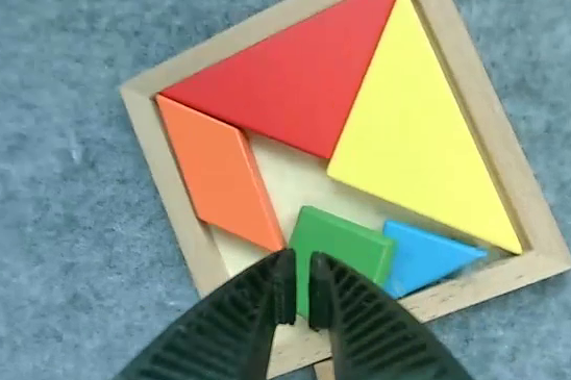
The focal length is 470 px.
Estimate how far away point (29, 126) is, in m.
0.19
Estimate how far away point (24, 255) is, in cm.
19.2
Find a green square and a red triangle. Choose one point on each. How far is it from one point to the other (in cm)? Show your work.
Green square: pixel (344, 243), depth ≈ 15.6 cm
Red triangle: pixel (287, 70), depth ≈ 16.4 cm
Difference in the image plane ≈ 6.3 cm
Depth difference = 16.4 - 15.6 = 0.8 cm
Distance = √(difference in the image plane² + depth difference²) = √(6.3² + 0.8²) = 6.4 cm
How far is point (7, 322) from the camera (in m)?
0.19
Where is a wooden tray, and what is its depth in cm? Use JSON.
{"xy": [457, 50], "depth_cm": 15.5}
